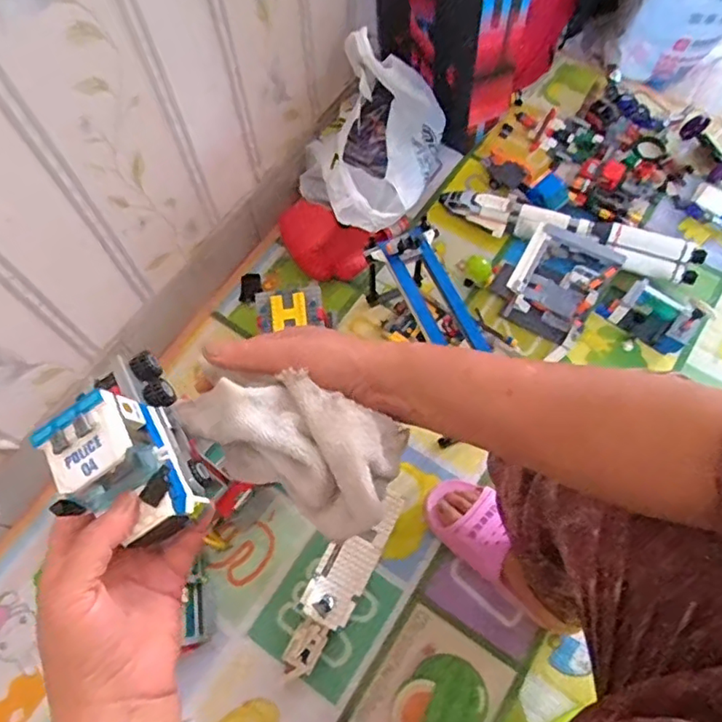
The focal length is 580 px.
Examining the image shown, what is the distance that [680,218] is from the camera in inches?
40.24

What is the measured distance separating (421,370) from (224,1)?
0.553 meters

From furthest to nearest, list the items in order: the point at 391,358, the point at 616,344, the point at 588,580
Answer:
1. the point at 616,344
2. the point at 588,580
3. the point at 391,358

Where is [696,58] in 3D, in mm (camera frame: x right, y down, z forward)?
(681, -613, 1174)

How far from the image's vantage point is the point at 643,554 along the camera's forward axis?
395mm

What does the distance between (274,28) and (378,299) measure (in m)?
0.413

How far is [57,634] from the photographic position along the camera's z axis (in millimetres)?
284

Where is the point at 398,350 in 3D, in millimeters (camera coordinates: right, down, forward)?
(25, -7, 386)

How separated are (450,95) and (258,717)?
3.223ft

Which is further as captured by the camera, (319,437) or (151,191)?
(151,191)

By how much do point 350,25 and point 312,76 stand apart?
0.103m

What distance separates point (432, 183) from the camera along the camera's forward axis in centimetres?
103.7

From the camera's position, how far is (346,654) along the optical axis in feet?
2.497

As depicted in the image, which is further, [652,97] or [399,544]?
[652,97]

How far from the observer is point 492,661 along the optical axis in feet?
2.481

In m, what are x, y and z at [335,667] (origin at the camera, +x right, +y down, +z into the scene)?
(-0.034, 0.402, 0.759)

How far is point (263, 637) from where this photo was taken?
770 millimetres

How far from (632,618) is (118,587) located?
34.7cm

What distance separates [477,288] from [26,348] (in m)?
0.657

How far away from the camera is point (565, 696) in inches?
29.08

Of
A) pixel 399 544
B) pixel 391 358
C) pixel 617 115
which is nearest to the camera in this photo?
pixel 391 358

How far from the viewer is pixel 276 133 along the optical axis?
90.5 centimetres

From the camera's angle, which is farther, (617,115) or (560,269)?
(617,115)
